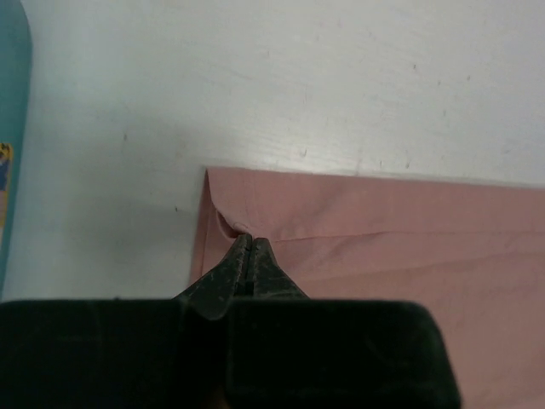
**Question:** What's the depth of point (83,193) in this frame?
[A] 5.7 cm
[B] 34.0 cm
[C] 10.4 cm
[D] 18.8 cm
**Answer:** [D]

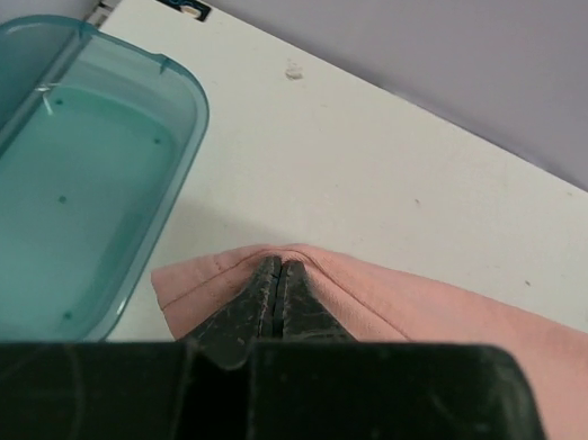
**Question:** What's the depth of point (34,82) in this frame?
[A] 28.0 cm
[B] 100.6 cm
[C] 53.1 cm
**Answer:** [C]

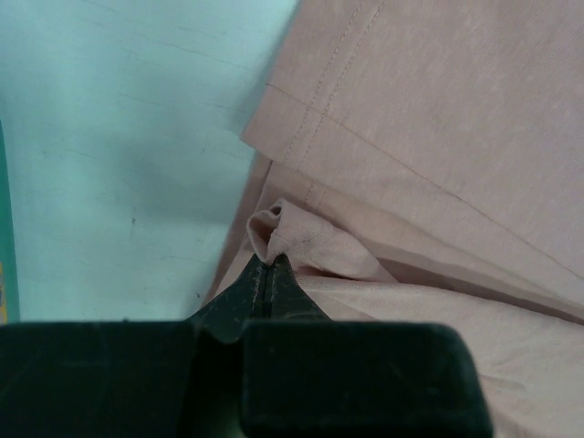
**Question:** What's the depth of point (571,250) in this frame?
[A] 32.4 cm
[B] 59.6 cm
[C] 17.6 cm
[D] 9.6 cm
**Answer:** [C]

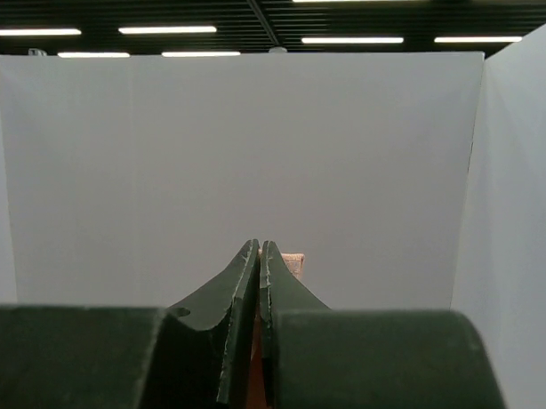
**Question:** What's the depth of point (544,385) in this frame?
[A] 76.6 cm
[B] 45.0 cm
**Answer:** [B]

